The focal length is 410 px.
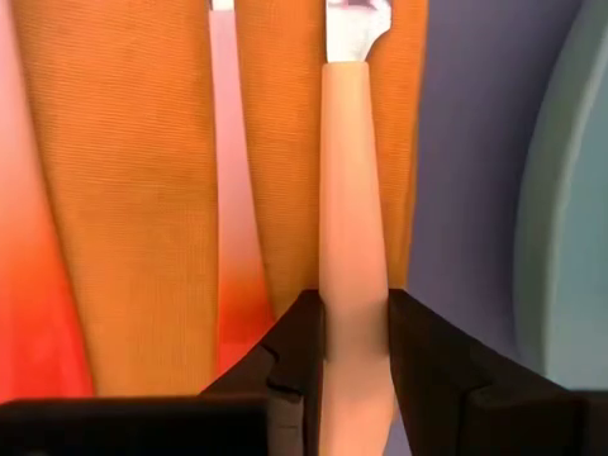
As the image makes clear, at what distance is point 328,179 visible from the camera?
0.316 ft

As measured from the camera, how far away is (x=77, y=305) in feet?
0.336

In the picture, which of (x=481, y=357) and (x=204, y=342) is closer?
(x=481, y=357)

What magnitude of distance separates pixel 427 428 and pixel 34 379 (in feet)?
0.313

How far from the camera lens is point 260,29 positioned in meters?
0.094

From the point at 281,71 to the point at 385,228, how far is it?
46mm

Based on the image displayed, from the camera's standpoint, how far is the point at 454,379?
0.203 feet

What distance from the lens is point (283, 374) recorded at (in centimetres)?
6.4

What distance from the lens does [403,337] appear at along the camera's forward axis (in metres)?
0.083

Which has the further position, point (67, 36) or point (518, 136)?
point (518, 136)

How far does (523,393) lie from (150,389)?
9.1 cm

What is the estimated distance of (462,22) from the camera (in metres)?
0.111

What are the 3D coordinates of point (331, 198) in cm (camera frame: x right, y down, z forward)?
(0.6, -0.7, 9.6)

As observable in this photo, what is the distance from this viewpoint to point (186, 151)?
97 millimetres

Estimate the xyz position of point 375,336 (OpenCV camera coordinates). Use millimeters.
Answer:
(17, 26, 96)

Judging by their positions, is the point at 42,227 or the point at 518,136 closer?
the point at 42,227
